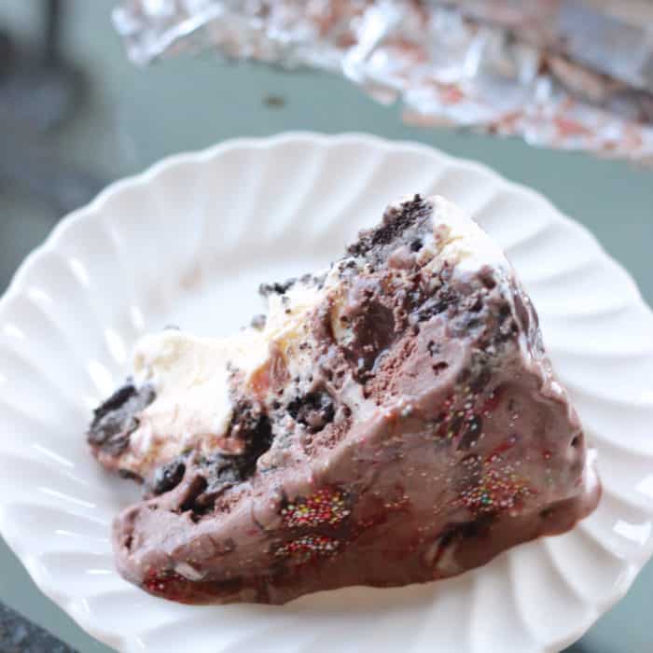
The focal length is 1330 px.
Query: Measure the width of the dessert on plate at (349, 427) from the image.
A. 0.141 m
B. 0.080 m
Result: B
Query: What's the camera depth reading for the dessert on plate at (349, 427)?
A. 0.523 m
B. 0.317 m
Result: B
